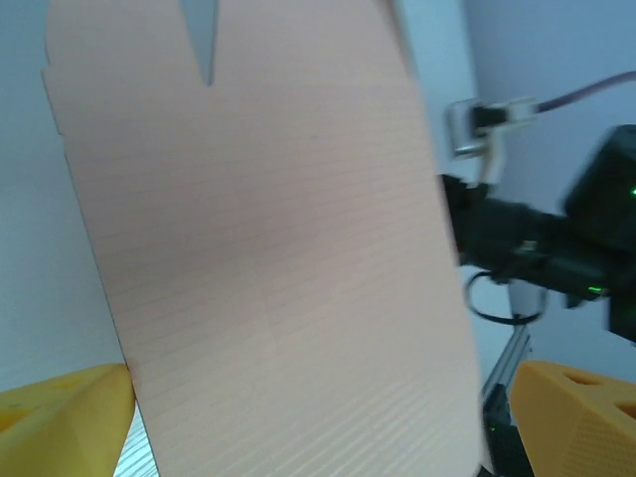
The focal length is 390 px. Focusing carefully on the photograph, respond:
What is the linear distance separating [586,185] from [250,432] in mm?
242

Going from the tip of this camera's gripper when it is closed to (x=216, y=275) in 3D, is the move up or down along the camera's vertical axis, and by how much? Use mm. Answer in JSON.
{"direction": "up", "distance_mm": 24}

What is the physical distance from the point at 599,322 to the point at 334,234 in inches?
27.77

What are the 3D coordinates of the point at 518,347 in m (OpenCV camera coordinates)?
(0.371, 0.198, 0.704)

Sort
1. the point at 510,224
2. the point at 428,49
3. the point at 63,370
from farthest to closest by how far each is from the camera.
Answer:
the point at 428,49 > the point at 510,224 > the point at 63,370

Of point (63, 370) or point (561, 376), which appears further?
point (63, 370)

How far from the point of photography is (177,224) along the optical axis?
0.106 meters

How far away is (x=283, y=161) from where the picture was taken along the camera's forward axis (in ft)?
0.432

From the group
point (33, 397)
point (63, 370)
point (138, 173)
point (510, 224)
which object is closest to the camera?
point (33, 397)

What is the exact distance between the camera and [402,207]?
169 mm

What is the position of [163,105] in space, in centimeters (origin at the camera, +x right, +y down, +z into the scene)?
(-4.2, -3.7, 10.8)

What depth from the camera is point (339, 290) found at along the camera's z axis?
0.456 feet

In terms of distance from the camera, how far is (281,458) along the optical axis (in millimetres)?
115

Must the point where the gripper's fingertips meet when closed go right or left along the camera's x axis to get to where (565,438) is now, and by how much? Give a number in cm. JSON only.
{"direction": "right", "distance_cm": 4.6}

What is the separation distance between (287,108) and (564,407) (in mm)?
115

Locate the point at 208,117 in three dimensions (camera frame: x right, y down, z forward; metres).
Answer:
(-0.032, -0.036, 0.116)

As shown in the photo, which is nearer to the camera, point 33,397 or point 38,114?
point 33,397

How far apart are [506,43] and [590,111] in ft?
0.553

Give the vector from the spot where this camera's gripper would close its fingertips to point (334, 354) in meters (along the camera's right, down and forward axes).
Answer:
(0.005, 0.005, 0.040)

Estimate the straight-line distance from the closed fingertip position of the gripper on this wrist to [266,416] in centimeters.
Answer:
3.2

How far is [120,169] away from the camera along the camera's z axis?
99 mm

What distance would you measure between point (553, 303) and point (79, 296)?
739mm

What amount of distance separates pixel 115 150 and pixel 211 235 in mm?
33

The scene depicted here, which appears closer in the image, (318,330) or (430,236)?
(318,330)

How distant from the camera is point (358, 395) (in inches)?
5.38

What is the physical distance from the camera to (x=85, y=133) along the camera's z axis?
0.311 feet

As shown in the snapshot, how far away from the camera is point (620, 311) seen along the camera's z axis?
0.849 ft
